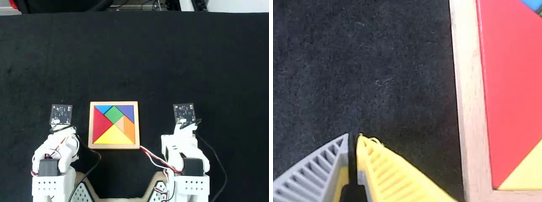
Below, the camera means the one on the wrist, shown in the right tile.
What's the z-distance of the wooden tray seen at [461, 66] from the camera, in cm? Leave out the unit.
13.7

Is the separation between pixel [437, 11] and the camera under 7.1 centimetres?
No

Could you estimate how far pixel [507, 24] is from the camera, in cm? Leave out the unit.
13.9

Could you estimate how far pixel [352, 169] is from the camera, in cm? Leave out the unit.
13.0

